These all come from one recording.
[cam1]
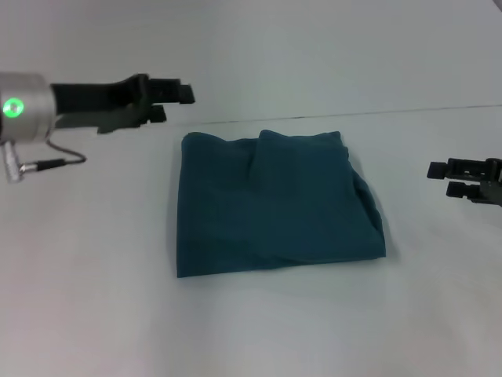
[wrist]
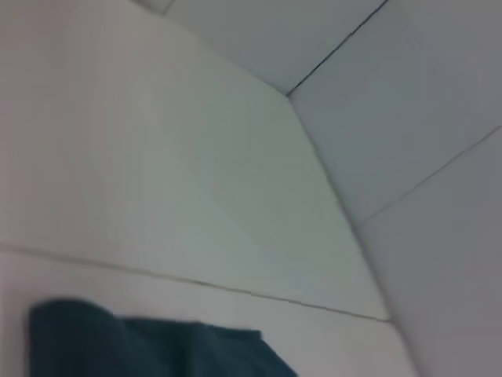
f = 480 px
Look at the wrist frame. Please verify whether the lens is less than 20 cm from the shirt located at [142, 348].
nope
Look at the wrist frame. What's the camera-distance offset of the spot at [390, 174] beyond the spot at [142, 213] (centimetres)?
38.6
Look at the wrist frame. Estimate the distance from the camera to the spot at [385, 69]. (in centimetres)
94.5
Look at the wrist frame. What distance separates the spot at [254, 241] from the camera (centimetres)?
62.6
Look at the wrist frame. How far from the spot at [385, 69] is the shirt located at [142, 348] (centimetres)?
75.4
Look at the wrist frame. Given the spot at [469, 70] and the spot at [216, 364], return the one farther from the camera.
spot at [469, 70]
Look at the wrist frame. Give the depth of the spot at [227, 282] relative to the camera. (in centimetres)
53.4
